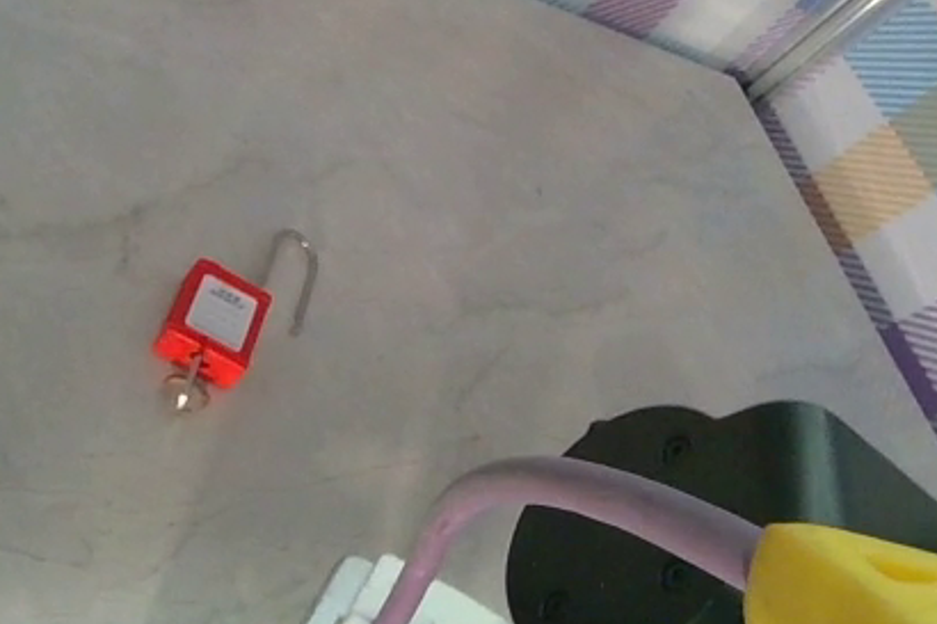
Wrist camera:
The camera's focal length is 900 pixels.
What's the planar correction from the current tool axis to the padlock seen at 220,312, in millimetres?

51 millimetres to the left, 129 millimetres down

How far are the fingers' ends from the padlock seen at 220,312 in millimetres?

about 304 millimetres

